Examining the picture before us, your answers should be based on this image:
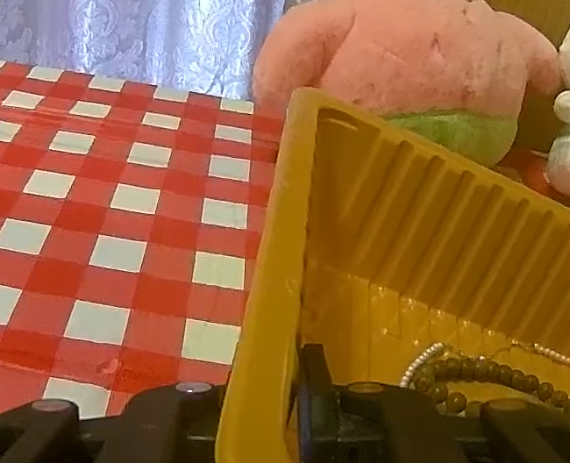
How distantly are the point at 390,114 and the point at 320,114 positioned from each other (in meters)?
0.155

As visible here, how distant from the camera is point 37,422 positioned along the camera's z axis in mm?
87

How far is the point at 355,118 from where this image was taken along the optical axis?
0.847 ft

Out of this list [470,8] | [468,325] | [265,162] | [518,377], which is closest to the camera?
[518,377]

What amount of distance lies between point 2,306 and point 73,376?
55mm

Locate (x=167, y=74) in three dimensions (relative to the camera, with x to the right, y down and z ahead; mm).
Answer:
(-256, -340, 1375)

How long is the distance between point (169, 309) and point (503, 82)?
0.261 meters

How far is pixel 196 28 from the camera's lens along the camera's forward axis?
132.4 centimetres

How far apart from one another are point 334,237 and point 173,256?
0.105 m

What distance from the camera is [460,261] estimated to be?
279 millimetres

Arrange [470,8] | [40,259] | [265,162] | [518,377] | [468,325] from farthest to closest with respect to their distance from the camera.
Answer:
1. [265,162]
2. [470,8]
3. [40,259]
4. [468,325]
5. [518,377]

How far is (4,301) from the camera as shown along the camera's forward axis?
0.937ft

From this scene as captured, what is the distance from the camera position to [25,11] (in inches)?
50.47

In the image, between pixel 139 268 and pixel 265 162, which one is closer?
pixel 139 268

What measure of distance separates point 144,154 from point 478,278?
0.240 m

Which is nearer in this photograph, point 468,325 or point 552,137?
point 468,325

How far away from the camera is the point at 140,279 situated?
1.051ft

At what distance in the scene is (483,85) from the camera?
39.0 centimetres

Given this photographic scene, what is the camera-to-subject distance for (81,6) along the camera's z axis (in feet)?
4.214

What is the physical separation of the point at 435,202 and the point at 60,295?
177 millimetres

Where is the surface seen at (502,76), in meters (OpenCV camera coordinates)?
(0.143, -0.101, 0.405)

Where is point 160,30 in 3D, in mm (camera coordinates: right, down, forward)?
(-264, -425, 1327)

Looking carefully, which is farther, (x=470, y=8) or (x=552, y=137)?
(x=552, y=137)
